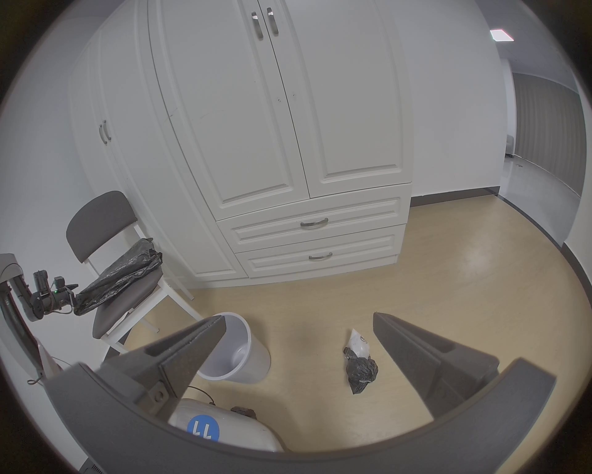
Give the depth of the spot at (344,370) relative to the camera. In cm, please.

The camera is 46 cm from the spot at (344,370).

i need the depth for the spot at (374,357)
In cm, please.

46 cm.

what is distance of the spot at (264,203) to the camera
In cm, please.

58 cm, roughly.

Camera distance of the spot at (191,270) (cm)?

It's 84 cm away.

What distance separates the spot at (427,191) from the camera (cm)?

Close to 106 cm.

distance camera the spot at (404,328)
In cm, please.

That's 6 cm.

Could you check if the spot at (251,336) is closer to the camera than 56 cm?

Yes

